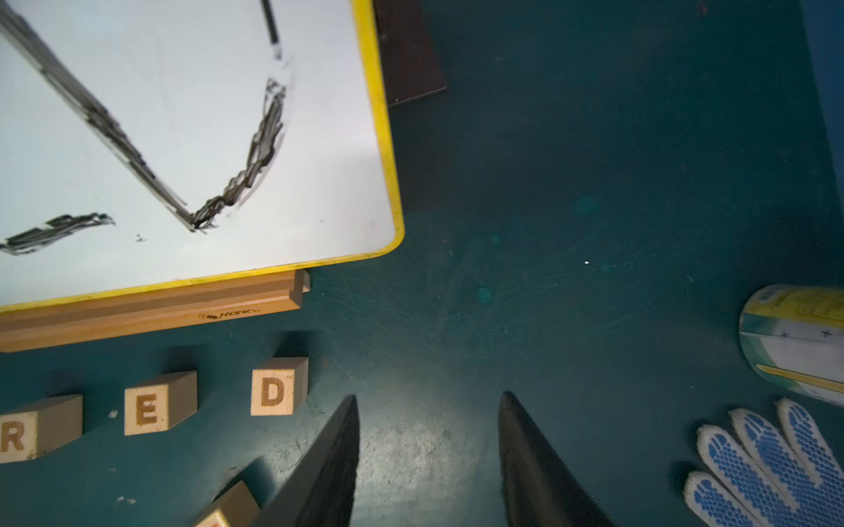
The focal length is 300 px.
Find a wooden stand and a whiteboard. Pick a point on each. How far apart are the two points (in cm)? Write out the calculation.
Wooden stand: pixel (133, 313), depth ≈ 18.9 cm
Whiteboard: pixel (180, 66), depth ≈ 9.2 cm
Gap in the image plane ≈ 14.1 cm
Depth gap = 18.9 - 9.2 = 9.7 cm
Distance = sqrt(gap in the image plane^2 + depth gap^2) = sqrt(14.1^2 + 9.7^2) = 17.1 cm
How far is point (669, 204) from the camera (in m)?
0.27
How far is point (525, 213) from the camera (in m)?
0.26
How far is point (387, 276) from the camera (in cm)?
25.5
